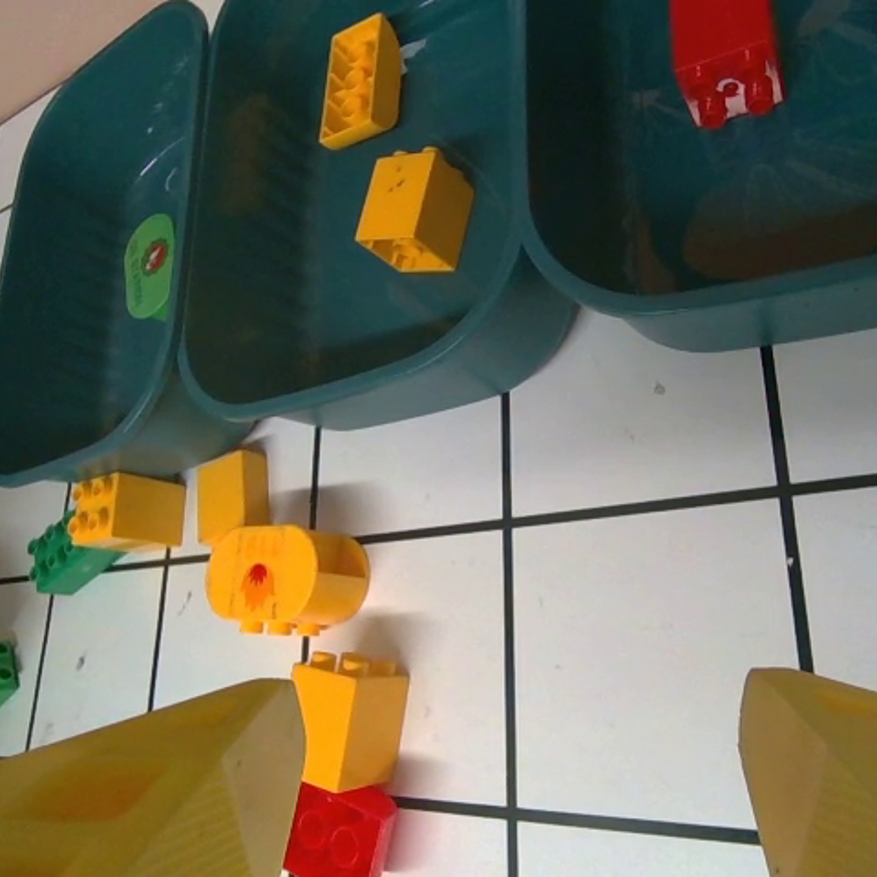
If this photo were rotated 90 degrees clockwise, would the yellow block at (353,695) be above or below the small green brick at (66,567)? below
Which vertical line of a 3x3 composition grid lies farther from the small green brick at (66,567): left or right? right
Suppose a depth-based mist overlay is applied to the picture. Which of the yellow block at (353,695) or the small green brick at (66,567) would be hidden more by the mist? the small green brick
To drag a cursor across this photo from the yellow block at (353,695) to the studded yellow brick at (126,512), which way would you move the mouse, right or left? left
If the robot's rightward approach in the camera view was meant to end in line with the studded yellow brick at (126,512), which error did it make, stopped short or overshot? overshot
